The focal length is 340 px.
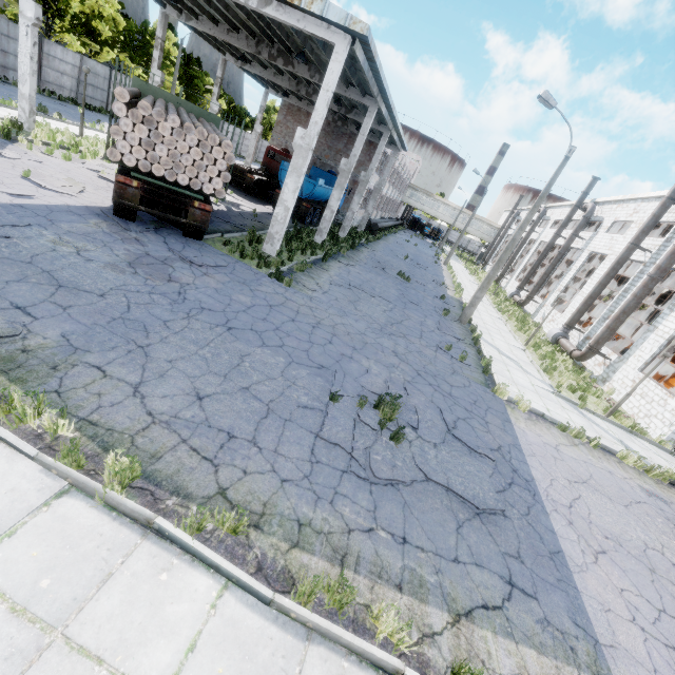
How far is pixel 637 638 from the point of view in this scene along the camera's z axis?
5.09 metres

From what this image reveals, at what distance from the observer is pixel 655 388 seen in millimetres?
15406

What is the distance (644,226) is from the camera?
65.6 feet

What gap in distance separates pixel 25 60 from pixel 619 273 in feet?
111

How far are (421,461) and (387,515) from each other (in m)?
1.70

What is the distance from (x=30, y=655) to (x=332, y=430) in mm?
4360

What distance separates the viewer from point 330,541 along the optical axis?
14.5ft

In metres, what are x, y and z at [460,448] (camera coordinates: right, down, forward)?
(2.75, 2.49, 7.55)

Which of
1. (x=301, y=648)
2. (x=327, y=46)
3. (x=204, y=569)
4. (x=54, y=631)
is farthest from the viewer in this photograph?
(x=327, y=46)

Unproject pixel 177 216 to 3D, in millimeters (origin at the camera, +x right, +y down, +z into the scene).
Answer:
(-5433, -4106, 11477)

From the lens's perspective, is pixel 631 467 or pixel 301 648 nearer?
pixel 301 648

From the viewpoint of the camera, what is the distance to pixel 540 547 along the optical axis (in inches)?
232

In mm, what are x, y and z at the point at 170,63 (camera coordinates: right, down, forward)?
(-19534, -31981, 39438)

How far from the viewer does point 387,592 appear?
4.15m

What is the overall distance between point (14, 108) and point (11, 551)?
980 inches

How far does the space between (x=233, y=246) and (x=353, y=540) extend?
11679 millimetres

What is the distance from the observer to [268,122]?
6216 centimetres

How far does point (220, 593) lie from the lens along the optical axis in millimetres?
3443

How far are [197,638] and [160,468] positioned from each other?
1.90m

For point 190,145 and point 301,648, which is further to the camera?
point 190,145

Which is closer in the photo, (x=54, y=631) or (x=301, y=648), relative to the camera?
(x=54, y=631)

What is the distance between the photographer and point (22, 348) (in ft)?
16.5

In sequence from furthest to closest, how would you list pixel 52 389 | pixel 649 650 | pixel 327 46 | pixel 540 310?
pixel 540 310 > pixel 327 46 > pixel 649 650 > pixel 52 389
